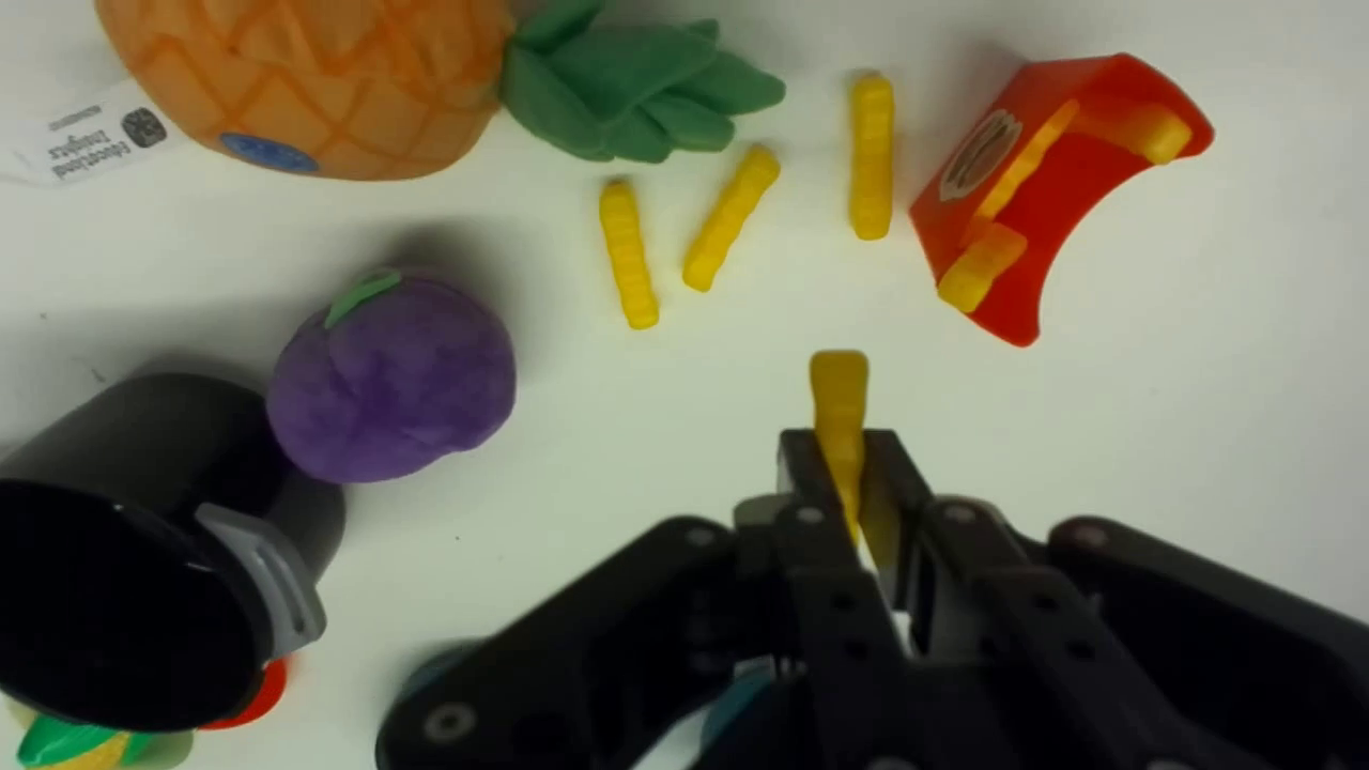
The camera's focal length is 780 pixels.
How much is the width of the purple toy eggplant? I need it in cm. Answer in JSON.
Answer:
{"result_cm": 8.0}
